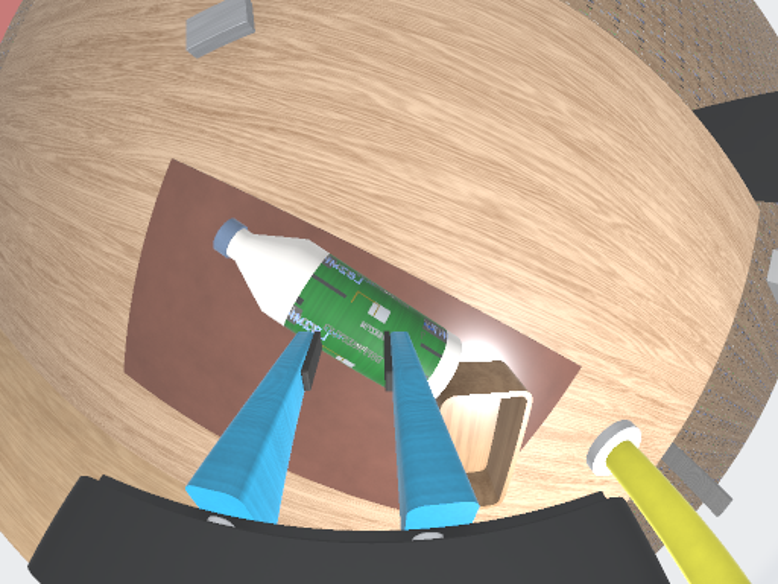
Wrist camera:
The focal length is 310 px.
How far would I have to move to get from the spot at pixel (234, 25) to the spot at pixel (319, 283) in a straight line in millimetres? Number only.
269
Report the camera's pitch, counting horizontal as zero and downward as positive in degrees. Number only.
77
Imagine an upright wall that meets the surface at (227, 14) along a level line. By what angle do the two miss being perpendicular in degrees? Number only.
0
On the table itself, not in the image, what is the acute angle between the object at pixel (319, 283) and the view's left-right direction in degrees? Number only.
34
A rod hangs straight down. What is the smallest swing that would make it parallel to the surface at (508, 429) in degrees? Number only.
0
